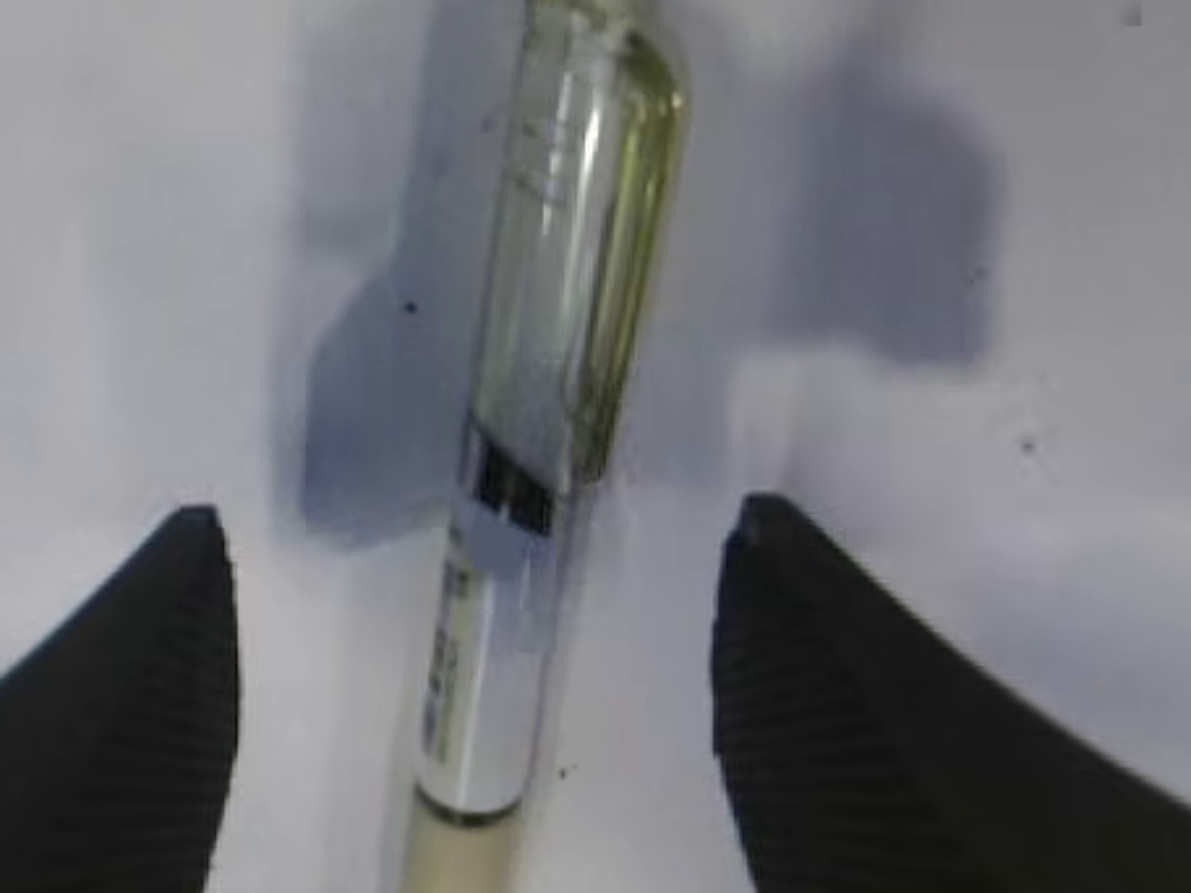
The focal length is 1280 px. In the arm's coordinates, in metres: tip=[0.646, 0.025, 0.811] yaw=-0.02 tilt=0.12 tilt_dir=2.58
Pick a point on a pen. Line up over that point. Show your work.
Pen: pixel (536, 447)
Spot straight below the gripper: (469, 512)
Gap right in the image ≈ 0.007 m
Gap up in the image ≈ 0.007 m
Image right, in the arm's axes = (cos(yaw), sin(yaw)) = (cos(-0.02), sin(-0.02)) = (1.000, -0.020)
Image up, in the arm's axes = (-sin(yaw), cos(yaw)) = (0.020, 1.000)
Move = gap right * image right + gap up * image up = 0.007 * (1.000, -0.020) + 0.007 * (0.020, 1.000) = (0.007, 0.007) m
New position = tip + move = (0.646, 0.025) + (0.007, 0.007) = (0.653, 0.032) m
Length of the move = sqrt(0.007^2 + 0.007^2) = 0.010 m
Lined up already (within 0.02 m)? 0.010 < 0.02, so yes
